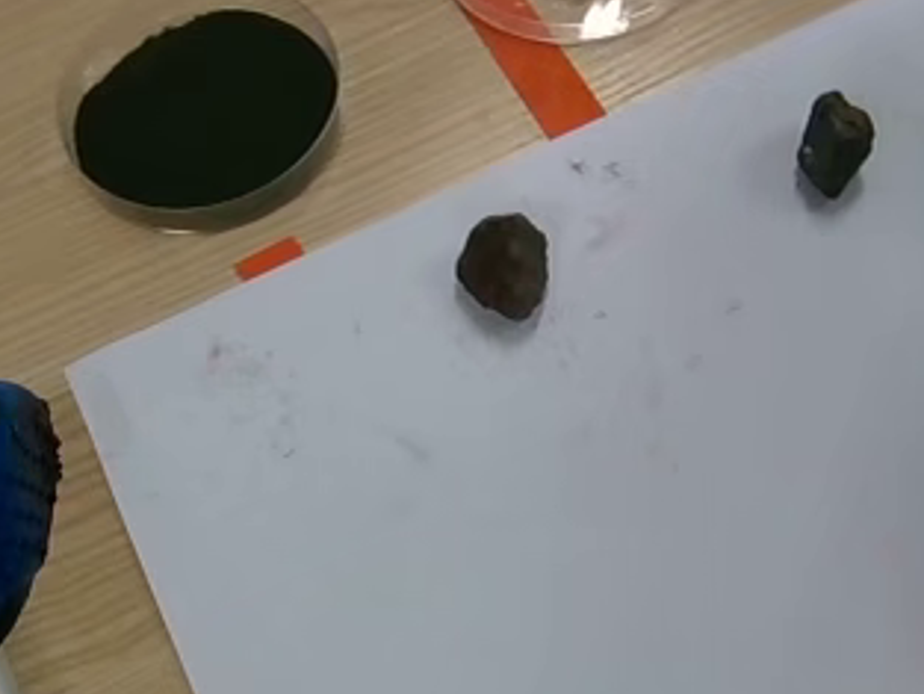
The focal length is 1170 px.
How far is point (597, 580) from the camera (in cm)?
29.8
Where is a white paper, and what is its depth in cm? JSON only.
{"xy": [577, 639], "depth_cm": 29.3}
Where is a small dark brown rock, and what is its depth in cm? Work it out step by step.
Location: (503, 261)
Endpoints: (487, 304), (529, 220)
Size in the image = √((529 − 487)² + (304 − 220)²) = 94 px
Physical size ≈ 2.6 cm
Depth = focal length × physical size ÷ size in the image = 1170 × 2.6 ÷ 94 = 32.4 cm
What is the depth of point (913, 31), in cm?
35.7
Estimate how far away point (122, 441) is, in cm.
32.5
